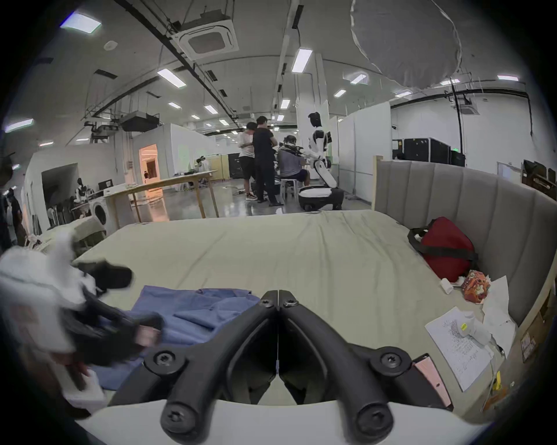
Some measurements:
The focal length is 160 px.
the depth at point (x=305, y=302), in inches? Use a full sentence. The distance from the camera to point (x=305, y=302) is 14.7 inches.
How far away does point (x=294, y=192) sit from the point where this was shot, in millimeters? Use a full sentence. The distance between the lens and point (x=294, y=192) is 3268 millimeters.
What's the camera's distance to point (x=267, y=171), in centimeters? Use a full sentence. Point (x=267, y=171) is at a depth of 279.8 centimeters.
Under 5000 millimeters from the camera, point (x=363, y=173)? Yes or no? Yes
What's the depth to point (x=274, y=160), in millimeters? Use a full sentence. The distance between the lens and point (x=274, y=160) is 2831 millimeters.
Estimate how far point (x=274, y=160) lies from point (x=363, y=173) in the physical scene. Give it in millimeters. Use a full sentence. The distance from point (x=363, y=173) to point (x=274, y=160) is 1705 millimeters.
